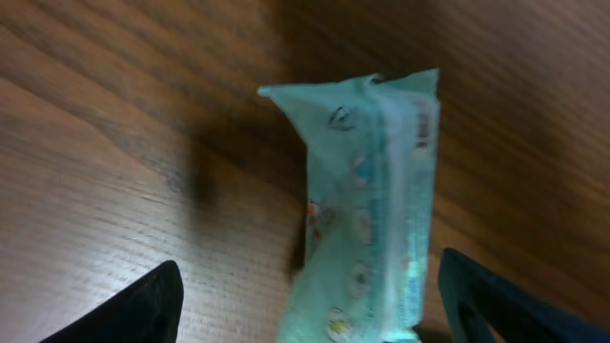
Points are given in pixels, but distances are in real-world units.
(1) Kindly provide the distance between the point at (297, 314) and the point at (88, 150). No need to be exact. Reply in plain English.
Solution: A string stretched from the point at (297, 314) to the point at (88, 150) would measure 0.10 meters.
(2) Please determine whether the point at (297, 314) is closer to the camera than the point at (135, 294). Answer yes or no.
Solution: No.
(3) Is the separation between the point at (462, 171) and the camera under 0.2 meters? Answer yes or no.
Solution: Yes.
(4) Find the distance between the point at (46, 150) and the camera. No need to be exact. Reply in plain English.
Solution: As far as I can tell, the point at (46, 150) is 0.12 meters from the camera.
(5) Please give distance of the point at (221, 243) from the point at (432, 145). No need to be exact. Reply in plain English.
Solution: The estimated distance from the point at (432, 145) to the point at (221, 243) is 0.10 meters.
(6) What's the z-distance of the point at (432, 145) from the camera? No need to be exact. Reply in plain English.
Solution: The depth of the point at (432, 145) is 0.13 meters.
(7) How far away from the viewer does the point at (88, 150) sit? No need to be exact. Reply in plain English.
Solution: The estimated depth of the point at (88, 150) from the camera is 0.12 meters.
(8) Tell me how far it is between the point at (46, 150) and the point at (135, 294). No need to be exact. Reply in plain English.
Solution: The straight-line distance between the point at (46, 150) and the point at (135, 294) is 0.08 meters.
